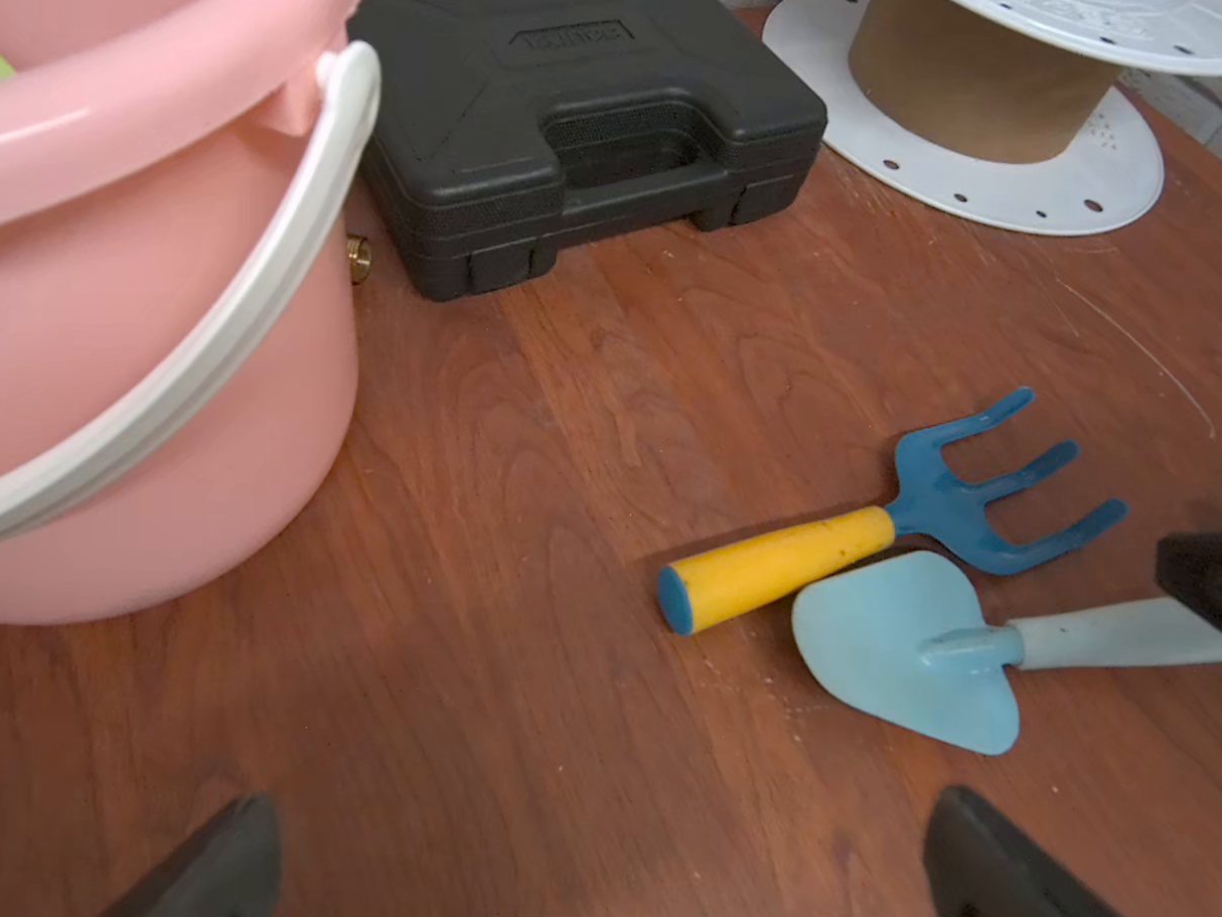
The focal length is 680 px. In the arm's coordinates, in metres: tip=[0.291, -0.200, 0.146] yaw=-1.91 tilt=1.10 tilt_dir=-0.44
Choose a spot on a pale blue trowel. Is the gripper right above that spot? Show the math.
Pale blue trowel: at (899, 648)
Where the gripper would land: (526, 886)
Gap right in the picture ~ 0.135 m
Gap up in the picture ~ 0.070 m
Picture right, in the arm's axes = (cos(yaw), sin(yaw)) = (cos(-1.91), sin(-1.91)) = (-0.333, -0.943)
Picture up, in the arm's axes = (-sin(yaw), cos(yaw)) = (0.943, -0.333)
Move = gap right * picture right + gap up * picture up = 0.135 * (-0.333, -0.943) + 0.070 * (0.943, -0.333) = (0.021, -0.151) m
New position = tip + move = (0.291, -0.200) + (0.021, -0.151) = (0.312, -0.351) m
Distance to move = sqrt(0.021**2 + (-0.151)**2) = 0.152 m
Lined up (within 0.02 m)? 0.152 >= 0.02, so no
